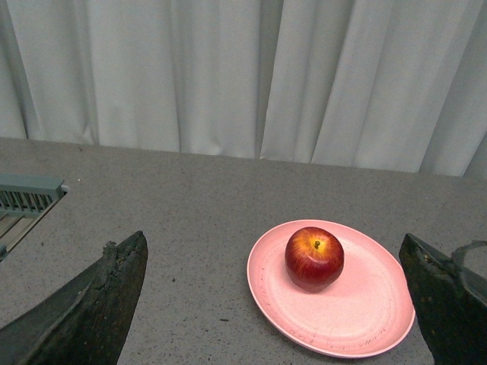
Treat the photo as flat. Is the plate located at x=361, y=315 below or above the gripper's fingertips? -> Below.
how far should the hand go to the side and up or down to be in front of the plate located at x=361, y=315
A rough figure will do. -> Right 14 cm; down 28 cm.
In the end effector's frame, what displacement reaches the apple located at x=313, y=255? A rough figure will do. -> Right 8 cm; down 20 cm; forward 22 cm.
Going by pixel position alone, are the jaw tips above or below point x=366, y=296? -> Above.
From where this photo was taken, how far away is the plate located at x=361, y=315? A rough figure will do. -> About 39 cm.
